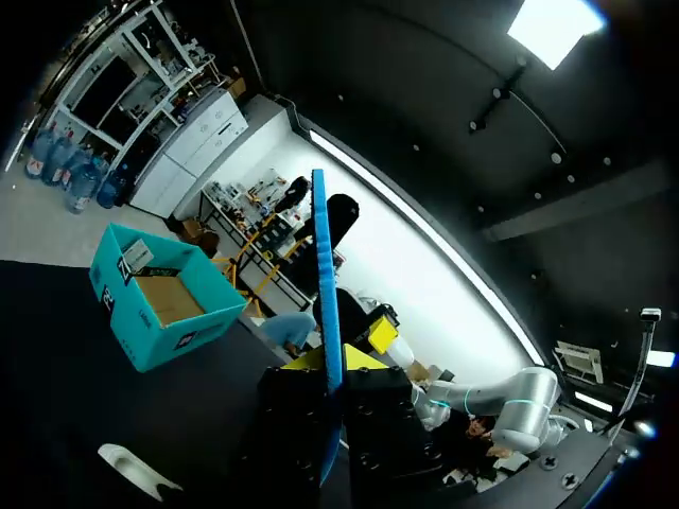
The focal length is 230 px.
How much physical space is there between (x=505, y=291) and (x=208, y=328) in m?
3.749

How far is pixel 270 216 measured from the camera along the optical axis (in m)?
2.662

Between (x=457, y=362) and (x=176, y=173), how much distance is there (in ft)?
16.462

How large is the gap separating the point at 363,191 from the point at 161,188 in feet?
9.773

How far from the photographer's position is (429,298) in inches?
123.37

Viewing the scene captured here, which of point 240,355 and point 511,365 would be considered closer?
point 240,355

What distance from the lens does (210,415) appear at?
0.342 metres

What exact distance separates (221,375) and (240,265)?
10.075 feet

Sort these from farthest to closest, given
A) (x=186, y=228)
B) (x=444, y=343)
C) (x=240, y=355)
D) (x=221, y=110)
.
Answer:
(x=444, y=343), (x=186, y=228), (x=221, y=110), (x=240, y=355)

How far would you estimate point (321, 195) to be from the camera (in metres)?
0.108

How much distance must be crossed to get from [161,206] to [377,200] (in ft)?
10.654

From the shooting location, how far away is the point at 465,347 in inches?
118.78

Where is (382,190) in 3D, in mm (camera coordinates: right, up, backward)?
(643, 993, -3056)

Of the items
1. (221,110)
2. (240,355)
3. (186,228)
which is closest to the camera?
(240,355)

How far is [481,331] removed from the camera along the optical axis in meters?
3.052

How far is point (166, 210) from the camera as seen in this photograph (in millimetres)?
2534

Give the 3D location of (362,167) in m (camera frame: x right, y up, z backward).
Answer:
(0.352, 1.315, -2.976)

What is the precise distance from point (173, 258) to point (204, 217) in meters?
3.360

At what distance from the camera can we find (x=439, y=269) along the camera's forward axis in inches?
125.76

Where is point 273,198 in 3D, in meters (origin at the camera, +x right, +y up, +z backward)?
(-1.014, 0.963, -3.350)

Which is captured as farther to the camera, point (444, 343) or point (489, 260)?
point (444, 343)

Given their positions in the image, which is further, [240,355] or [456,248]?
[456,248]

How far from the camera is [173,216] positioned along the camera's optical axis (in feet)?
9.038
